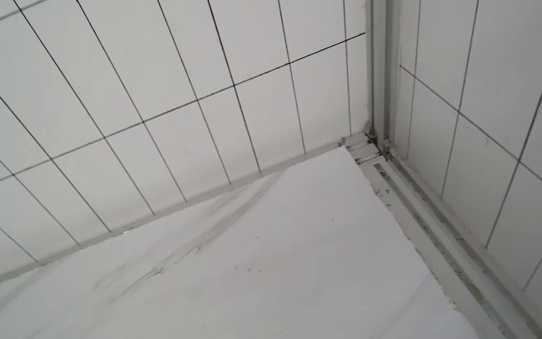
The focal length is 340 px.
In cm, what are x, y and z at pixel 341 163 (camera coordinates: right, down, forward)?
(10.0, -0.6, 50.4)

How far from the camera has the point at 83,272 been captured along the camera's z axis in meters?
0.481

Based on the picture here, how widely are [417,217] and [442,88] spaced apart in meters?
0.141

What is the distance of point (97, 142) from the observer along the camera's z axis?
45.6cm

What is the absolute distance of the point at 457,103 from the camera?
389 millimetres

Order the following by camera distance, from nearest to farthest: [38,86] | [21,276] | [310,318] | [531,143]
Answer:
[531,143], [310,318], [38,86], [21,276]

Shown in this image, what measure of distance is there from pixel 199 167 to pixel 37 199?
9.64 inches

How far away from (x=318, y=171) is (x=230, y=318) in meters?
0.231

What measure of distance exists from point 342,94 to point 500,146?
213mm

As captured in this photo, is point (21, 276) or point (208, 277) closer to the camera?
point (208, 277)

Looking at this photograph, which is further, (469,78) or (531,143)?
(469,78)

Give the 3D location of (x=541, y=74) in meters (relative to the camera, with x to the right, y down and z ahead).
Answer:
(0.206, -0.067, 0.285)

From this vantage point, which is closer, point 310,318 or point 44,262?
point 310,318

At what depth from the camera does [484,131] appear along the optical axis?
0.368m

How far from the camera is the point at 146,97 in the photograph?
0.440m

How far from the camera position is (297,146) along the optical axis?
21.24 inches

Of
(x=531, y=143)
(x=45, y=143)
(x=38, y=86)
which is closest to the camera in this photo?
(x=531, y=143)

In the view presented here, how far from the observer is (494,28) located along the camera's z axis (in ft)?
1.027

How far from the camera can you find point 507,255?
368mm

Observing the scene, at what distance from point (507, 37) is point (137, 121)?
407 millimetres

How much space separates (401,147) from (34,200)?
54.7cm

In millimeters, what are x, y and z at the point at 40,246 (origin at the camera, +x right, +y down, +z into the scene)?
(-380, 119, 525)

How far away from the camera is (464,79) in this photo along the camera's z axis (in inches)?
14.50
